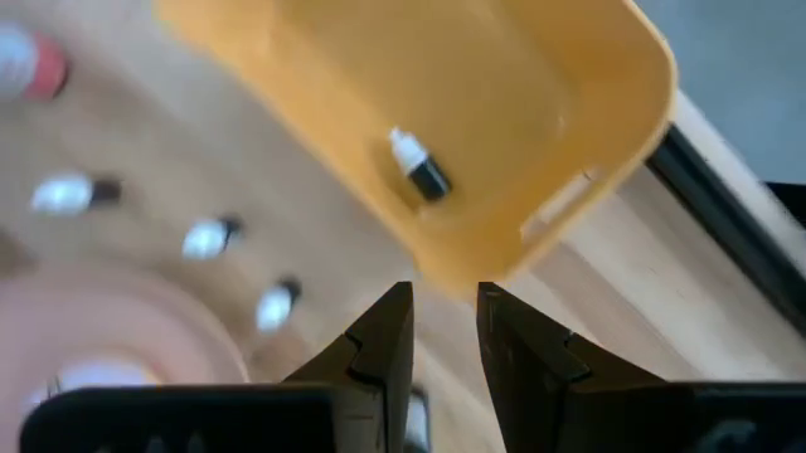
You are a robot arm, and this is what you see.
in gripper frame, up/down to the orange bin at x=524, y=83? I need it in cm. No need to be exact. 5 centimeters up
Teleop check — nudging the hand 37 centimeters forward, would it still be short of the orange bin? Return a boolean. false
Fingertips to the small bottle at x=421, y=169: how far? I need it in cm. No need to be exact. ~14 centimeters
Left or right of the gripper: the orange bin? right
